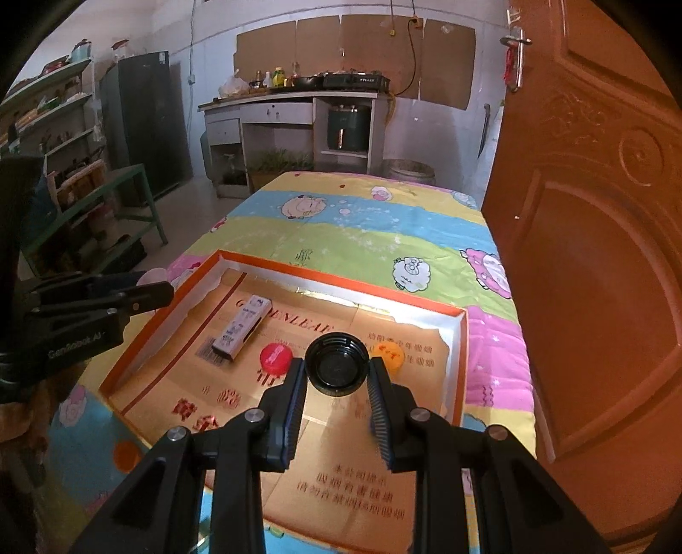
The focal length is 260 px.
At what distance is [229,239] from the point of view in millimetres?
390

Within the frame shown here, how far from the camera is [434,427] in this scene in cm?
7.0

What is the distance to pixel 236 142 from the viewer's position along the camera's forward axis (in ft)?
4.619

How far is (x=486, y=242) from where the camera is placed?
0.401m

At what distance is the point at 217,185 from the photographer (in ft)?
5.698

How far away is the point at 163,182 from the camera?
2.002 metres

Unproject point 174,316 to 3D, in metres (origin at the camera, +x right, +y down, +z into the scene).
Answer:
(-0.186, 0.022, 0.252)

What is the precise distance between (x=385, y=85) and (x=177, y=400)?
5.171 feet

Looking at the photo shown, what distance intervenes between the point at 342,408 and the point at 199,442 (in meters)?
0.149

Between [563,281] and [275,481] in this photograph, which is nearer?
[275,481]

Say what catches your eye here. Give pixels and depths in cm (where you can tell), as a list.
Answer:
- orange cap (125, 455)
- small white box (242, 326): 24.5 cm
- black cap (337, 364): 12.2 cm

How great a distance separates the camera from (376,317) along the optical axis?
0.897ft

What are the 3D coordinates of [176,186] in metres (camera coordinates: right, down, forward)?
(-1.666, -1.146, 2.132)

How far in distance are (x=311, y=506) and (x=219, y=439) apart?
12.0 centimetres

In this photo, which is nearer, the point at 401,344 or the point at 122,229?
the point at 401,344

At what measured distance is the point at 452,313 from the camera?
247mm

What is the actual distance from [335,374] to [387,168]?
5.182ft

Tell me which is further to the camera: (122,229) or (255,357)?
(122,229)
